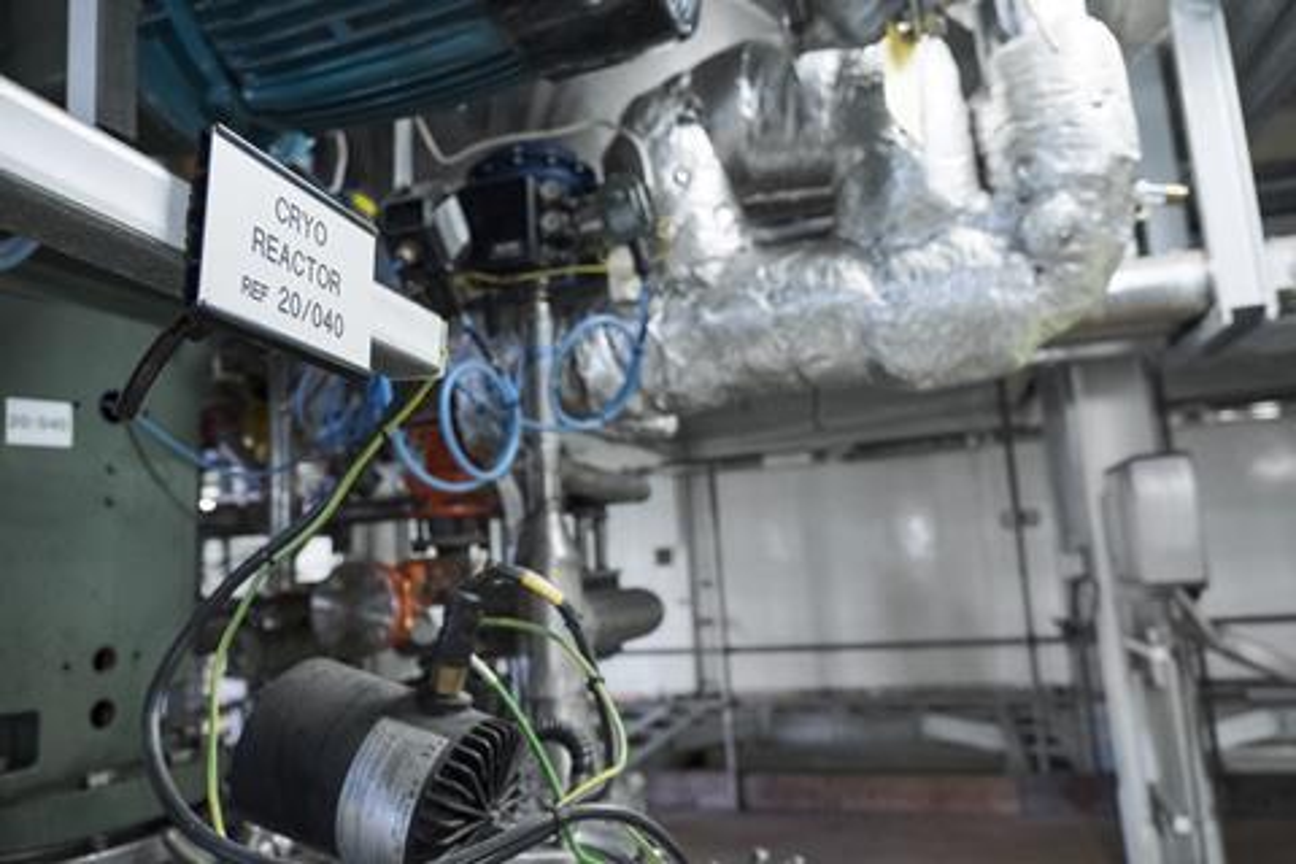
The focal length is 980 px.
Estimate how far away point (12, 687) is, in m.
1.164
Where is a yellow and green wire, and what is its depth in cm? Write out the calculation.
Pixel: (271, 565)
Endpoints: (211, 824), (427, 382)
Size in pixels = sqrt((427 - 211)^2 + (824 - 382)^2) = 492 px
True size: about 46.6 cm
Depth = focal length * true size / size in pixels = 980 * 46.6 / 492 = 92.8 cm
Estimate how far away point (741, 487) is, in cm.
391.0
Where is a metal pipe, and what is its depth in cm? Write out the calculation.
Pixel: (854, 646)
Endpoints: (622, 652), (1065, 641)
Size in pixels = sqrt((1065 - 622)^2 + (652 - 641)^2) = 443 px
True size: about 165.1 cm
Depth = focal length * true size / size in pixels = 980 * 165.1 / 443 = 365.2 cm
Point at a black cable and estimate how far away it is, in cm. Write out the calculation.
Pixel: (581, 649)
Endpoints: (514, 565), (608, 789)
Size in pixels = sqrt((608 - 514)^2 + (789 - 565)^2) = 243 px
True size: about 22.5 cm
Depth = focal length * true size / size in pixels = 980 * 22.5 / 243 = 90.7 cm
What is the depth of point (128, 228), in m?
0.710
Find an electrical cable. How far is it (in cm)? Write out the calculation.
Pixel: (522, 139)
Endpoints: (425, 144), (638, 136)
Size in pixels = sqrt((638 - 425)^2 + (144 - 136)^2) = 213 px
True size: about 37.1 cm
Depth = focal length * true size / size in pixels = 980 * 37.1 / 213 = 170.7 cm
